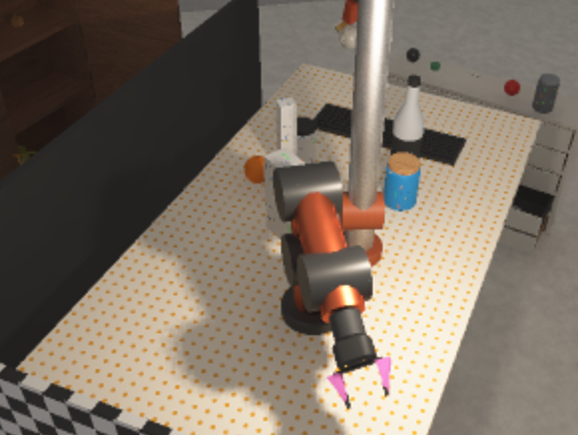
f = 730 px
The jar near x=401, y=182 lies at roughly 1.75 m from the camera.
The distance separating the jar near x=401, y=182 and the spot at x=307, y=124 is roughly 0.32 m.
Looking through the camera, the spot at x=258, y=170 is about 1.86 m away.
